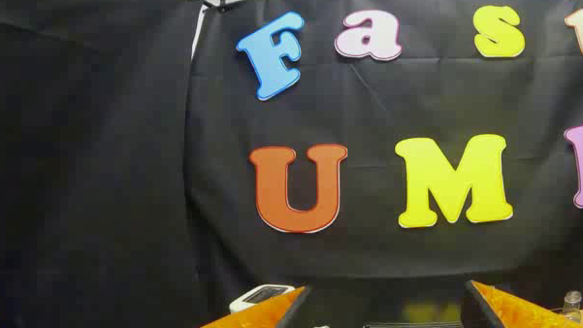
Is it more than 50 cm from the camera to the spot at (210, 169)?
yes
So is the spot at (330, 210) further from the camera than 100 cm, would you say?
no
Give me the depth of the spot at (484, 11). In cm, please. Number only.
78.9
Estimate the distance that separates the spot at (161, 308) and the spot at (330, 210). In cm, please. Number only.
62.7
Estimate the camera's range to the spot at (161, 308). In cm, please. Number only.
77.8
